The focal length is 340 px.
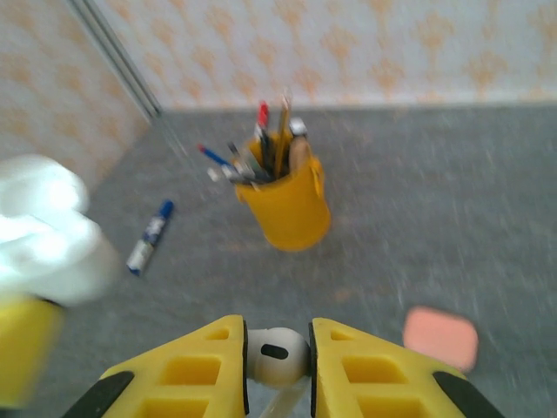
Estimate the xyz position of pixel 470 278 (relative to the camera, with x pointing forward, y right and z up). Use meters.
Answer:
(0.344, 0.192, -0.073)

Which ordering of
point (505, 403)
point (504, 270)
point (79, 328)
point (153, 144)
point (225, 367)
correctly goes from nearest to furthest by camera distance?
point (225, 367) < point (505, 403) < point (504, 270) < point (79, 328) < point (153, 144)

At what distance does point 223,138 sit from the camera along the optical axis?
2.138 feet

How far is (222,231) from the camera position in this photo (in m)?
0.492

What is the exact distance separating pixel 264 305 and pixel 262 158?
17.3cm

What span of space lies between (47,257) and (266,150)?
0.308 m

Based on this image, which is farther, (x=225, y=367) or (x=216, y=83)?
(x=216, y=83)

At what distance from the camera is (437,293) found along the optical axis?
345 millimetres

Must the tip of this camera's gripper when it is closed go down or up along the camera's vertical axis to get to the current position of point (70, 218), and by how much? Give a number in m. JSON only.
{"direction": "up", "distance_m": 0.031}

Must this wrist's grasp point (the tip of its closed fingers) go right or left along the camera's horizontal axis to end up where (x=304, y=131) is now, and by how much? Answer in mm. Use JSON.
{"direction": "right", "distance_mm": 23}

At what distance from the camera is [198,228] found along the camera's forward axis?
510 mm

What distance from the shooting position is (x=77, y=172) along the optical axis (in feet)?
2.356

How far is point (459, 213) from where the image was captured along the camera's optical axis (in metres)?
0.396

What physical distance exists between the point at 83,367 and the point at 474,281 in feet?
1.513

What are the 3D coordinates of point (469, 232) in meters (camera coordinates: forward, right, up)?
(0.377, 0.209, -0.030)

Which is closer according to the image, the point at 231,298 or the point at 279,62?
the point at 231,298

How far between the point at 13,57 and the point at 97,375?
56.8 centimetres

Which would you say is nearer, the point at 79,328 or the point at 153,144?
the point at 79,328

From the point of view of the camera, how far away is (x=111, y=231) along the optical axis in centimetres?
57.0

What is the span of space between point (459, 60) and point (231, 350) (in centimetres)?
56.9

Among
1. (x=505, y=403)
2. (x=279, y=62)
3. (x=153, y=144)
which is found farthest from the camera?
(x=153, y=144)

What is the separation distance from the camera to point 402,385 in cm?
5.9

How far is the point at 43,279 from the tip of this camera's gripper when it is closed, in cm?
8.6

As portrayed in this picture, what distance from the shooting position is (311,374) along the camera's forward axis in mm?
89

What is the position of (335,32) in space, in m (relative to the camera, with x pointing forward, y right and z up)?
(0.544, 0.086, 0.279)

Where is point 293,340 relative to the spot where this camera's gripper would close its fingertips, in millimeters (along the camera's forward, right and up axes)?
(-3, 3, 0)

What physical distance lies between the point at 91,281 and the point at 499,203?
1.364 feet
